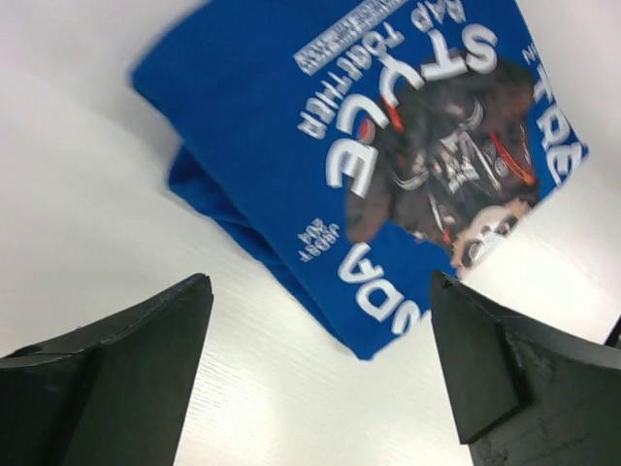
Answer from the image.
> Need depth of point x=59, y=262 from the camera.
I'd estimate 22.9 cm.
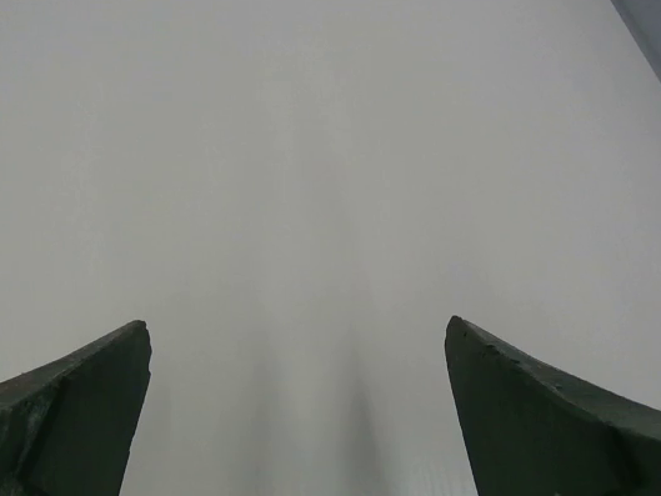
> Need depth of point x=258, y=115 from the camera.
I'd estimate 34.7 cm.
